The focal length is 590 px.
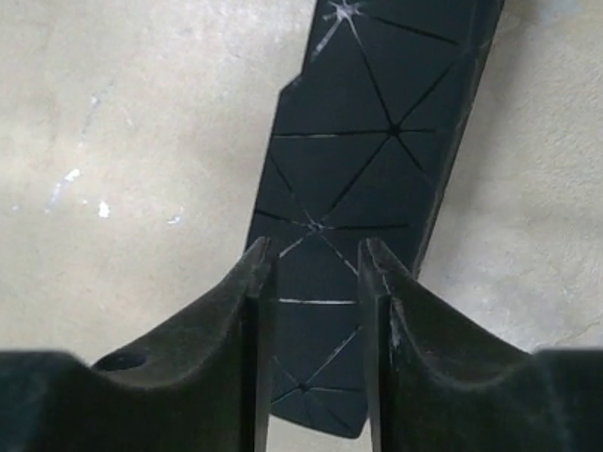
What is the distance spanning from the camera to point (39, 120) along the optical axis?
0.266 meters

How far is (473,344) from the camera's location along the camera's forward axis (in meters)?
0.080

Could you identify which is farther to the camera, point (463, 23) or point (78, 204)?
point (78, 204)

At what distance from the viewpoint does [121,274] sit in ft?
0.882

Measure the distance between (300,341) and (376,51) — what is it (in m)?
0.095

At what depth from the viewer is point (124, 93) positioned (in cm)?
24.5

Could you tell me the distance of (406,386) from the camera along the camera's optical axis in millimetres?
74

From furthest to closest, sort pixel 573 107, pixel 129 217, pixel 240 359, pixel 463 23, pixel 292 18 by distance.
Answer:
pixel 129 217 > pixel 292 18 > pixel 573 107 > pixel 463 23 > pixel 240 359

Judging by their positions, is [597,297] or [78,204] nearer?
[597,297]

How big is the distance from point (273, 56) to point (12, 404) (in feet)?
0.640

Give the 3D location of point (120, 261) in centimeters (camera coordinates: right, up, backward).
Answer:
(-8.1, -1.5, -26.7)

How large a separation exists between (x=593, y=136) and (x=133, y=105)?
17.6 cm

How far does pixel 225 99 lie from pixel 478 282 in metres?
0.116

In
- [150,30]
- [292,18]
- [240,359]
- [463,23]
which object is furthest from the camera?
[150,30]

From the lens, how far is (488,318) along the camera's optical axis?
20.7 centimetres

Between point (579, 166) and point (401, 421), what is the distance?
0.136 metres

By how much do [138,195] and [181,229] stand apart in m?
0.025

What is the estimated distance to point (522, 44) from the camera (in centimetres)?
18.0

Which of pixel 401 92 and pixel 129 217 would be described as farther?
pixel 129 217

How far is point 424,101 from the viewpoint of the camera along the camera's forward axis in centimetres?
16.3

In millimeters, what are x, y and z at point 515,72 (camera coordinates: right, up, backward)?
(69, 49, -183)

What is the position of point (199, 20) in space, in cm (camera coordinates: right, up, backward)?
(-3.9, 7.9, -22.3)

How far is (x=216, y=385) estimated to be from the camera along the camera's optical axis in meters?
0.069
